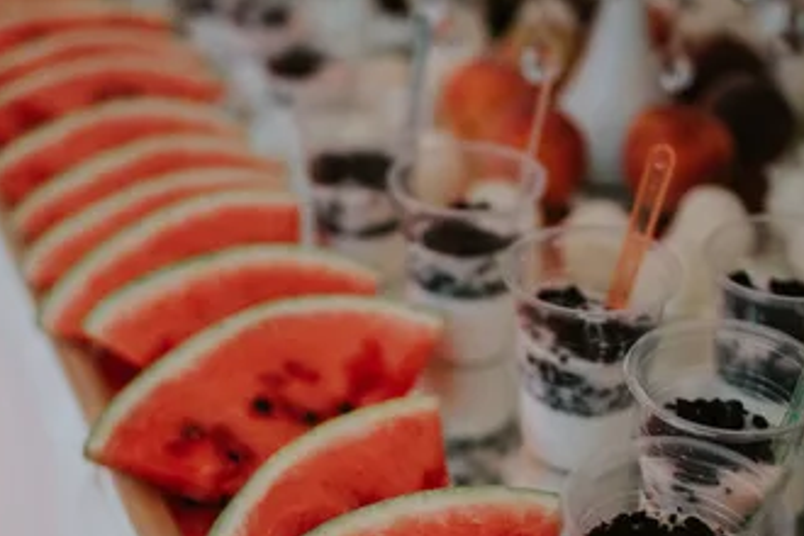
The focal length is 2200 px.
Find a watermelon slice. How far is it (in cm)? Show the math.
Pixel: (259, 388)
Endpoints: (93, 459), (430, 315)
Size in the image = √((430 - 93)² + (459 - 315)²) = 366 px
True size ≈ 15.2 cm
Depth = focal length × true size / size in the image = 2200 × 15.2 / 366 = 91.4 cm
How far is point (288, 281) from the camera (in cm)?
97.6
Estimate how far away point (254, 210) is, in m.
1.027
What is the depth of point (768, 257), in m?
0.958
